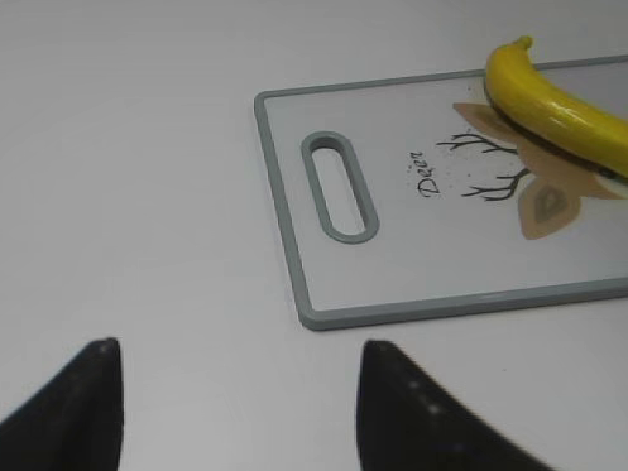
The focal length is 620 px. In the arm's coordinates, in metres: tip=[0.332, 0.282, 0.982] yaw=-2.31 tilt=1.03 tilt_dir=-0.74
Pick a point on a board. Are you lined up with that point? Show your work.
Board: pixel (389, 307)
Going straight down, the gripper lands: below the picture
Gap right in the picture ≈ 0.098 m
Gap up in the picture ≈ 0.149 m
Picture right, in the arm's axes = (cos(yaw), sin(yaw)) = (cos(-2.31), sin(-2.31)) = (-0.674, -0.739)
Picture up, in the arm's axes = (-sin(yaw), cos(yaw)) = (0.739, -0.674)
Move = gap right × picture right + gap up × picture up = 0.098 × (-0.674, -0.739) + 0.149 × (0.739, -0.674) = (0.044, -0.173) m
New position = tip + move = (0.332, 0.282) + (0.044, -0.173) = (0.376, 0.109) m
Length of the move = √(0.044² + (-0.173)²) = 0.179 m
Lined up (within 0.02 m)? 0.179 ≥ 0.02, so no
